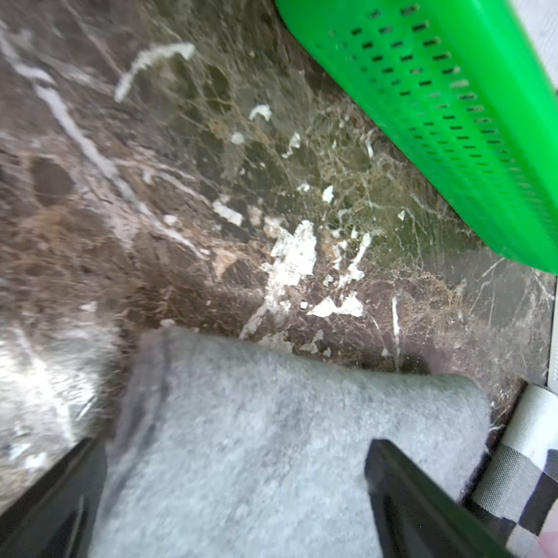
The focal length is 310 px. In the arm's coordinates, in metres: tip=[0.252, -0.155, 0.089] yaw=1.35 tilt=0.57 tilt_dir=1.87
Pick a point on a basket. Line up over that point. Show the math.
Basket: at (438, 66)
Where the gripper would land: (192, 394)
Gap right in the image ≈ 0.085 m
Gap up in the image ≈ 0.116 m
Image right, in the arm's axes = (cos(yaw), sin(yaw)) = (cos(1.35), sin(1.35)) = (0.219, 0.976)
Image up, in the arm's axes = (-sin(yaw), cos(yaw)) = (-0.976, 0.219)
Move = gap right × image right + gap up × image up = 0.085 × (0.219, 0.976) + 0.116 × (-0.976, 0.219) = (-0.095, 0.108) m
Goal = tip + move = (0.252, -0.155) + (-0.095, 0.108) = (0.157, -0.047) m
Length of the move = √((-0.095)² + 0.108²) = 0.144 m
Lined up already (within 0.02 m)? 0.144 ≥ 0.02, so no
